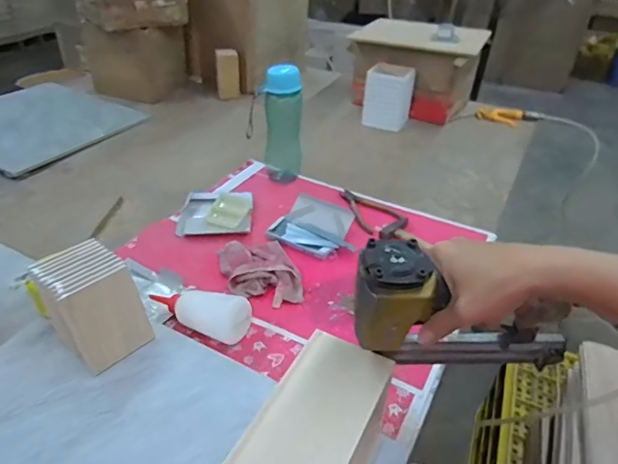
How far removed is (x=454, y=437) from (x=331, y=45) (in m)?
2.024

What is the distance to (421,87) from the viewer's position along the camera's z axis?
1.290 metres

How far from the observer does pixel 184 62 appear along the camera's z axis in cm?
145.6

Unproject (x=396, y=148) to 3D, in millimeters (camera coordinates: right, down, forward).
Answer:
(216, -206, 1145)

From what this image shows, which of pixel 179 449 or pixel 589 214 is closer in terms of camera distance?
pixel 179 449

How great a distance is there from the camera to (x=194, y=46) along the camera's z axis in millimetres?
1433

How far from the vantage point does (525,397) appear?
3.420ft

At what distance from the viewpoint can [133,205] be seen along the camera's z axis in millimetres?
922

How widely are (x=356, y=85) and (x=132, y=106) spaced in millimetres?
630

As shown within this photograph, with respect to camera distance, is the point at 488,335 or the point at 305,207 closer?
the point at 488,335

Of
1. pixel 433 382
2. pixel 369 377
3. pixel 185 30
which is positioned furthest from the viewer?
pixel 185 30

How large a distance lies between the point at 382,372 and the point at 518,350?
14.9 cm

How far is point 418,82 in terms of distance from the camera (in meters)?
1.291

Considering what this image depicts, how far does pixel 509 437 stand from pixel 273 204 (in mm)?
682

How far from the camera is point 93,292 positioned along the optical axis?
0.566 metres

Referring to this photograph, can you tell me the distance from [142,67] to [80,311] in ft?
3.367

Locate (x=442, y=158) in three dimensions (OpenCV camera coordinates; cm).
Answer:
(32.9, -18.1, 114.3)

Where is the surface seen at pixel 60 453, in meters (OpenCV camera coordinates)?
(-0.266, 0.236, 0.496)

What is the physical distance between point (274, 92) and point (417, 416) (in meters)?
0.643

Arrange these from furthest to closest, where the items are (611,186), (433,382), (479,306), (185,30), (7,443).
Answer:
(611,186)
(185,30)
(433,382)
(7,443)
(479,306)

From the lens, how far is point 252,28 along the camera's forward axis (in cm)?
136.3

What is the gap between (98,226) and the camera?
34.03 inches

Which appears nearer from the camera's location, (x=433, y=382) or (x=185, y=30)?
(x=433, y=382)
